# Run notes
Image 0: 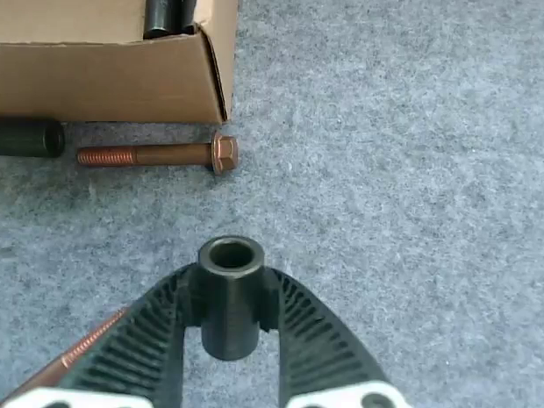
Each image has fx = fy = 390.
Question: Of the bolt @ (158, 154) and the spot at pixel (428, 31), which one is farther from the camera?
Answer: The spot at pixel (428, 31)

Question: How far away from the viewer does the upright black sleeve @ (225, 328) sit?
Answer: 11.5 cm

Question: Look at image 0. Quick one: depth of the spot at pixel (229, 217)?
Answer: 18.5 cm

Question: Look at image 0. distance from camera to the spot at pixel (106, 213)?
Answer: 19.1 cm

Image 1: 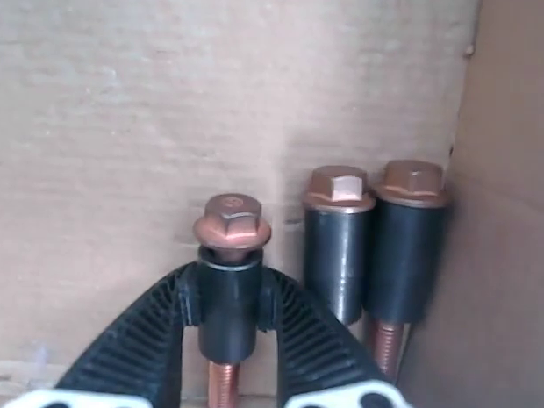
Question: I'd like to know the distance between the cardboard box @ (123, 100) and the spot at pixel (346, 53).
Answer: 7.0 cm

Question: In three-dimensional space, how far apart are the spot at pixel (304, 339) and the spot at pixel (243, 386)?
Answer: 6.4 cm

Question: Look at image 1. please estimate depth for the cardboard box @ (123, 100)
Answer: 12.6 cm

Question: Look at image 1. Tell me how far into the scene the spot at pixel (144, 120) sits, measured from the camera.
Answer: 12.7 cm

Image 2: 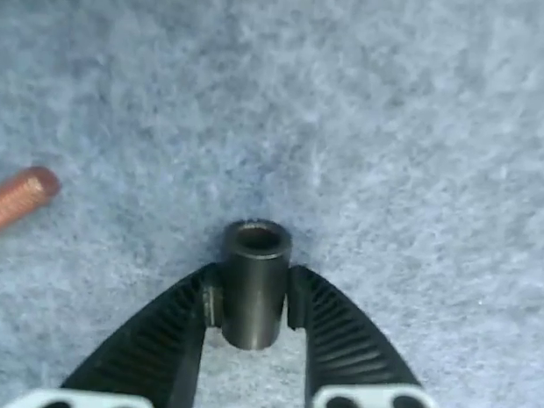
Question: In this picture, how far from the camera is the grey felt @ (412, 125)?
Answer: 9.9 cm

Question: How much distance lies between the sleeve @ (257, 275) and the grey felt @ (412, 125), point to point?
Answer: 5.5 cm

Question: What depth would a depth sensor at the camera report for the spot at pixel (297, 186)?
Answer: 10.8 cm

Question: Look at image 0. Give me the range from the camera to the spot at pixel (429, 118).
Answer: 19.4 cm

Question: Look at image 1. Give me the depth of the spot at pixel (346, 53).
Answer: 11.7 cm

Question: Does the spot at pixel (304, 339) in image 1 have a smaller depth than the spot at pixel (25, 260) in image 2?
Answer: Yes

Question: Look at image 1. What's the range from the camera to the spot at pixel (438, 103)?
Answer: 11.7 cm

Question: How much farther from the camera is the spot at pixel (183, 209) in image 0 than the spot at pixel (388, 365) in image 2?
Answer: 10.4 cm

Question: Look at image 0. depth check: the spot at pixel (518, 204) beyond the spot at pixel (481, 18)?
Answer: No

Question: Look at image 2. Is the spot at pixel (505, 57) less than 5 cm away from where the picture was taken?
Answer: No

